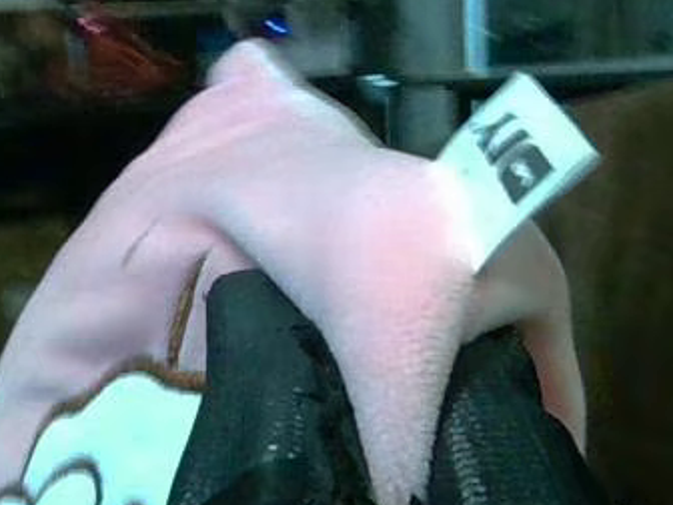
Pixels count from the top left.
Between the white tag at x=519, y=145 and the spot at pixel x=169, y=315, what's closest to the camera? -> The white tag at x=519, y=145 is in front.
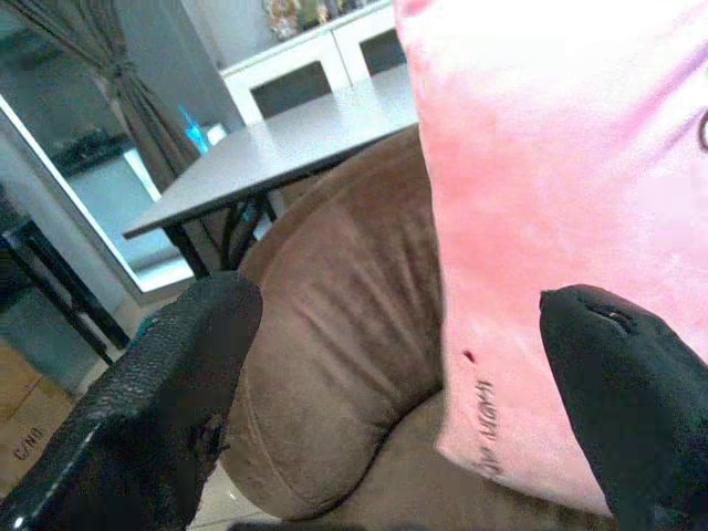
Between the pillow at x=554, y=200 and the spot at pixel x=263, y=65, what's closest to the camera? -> The pillow at x=554, y=200 is in front.
